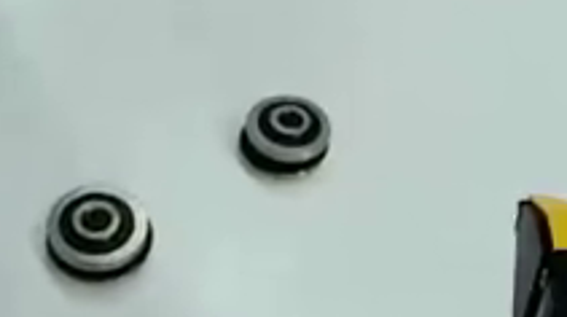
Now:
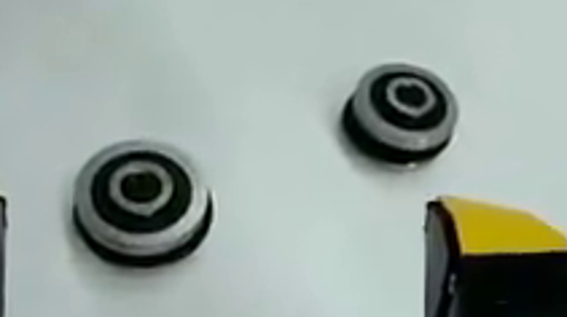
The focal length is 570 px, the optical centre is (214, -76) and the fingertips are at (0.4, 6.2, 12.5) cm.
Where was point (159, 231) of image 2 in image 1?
[114, 251]
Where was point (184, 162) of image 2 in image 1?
[124, 196]
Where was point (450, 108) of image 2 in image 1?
[323, 125]
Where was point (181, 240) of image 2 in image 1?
[131, 256]
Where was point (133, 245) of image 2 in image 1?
[94, 264]
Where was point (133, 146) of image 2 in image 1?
[84, 189]
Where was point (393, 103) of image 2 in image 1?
[277, 127]
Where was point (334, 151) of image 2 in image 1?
[237, 170]
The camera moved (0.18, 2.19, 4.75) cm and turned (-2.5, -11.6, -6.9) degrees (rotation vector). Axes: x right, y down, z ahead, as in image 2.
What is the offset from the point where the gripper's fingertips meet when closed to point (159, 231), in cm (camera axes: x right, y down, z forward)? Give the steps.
Same point in image 1: (114, 251)
Lens distortion: too large to triangulate
Depth by eye ≈ 15.0 cm
Right of the camera ≈ -1.6 cm
Down from the camera ≈ 9.0 cm
From the fingertips = (right, down, depth) - fingertips = (-1.6, 9.0, 15.0) - (0.4, 6.2, 12.5) = (-2.0, 2.8, 2.5) cm
Between the fingers? no
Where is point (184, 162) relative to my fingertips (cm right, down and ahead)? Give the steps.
Same point in image 1: (124, 196)
Lens distortion: too large to triangulate
Depth by eye ≈ 17.3 cm
Right of the camera ≈ -1.0 cm
Down from the camera ≈ 7.7 cm
From the fingertips = (right, down, depth) - fingertips = (-1.0, 7.7, 17.3) - (0.4, 6.2, 12.5) = (-1.4, 1.5, 4.8) cm
Between the fingers? no
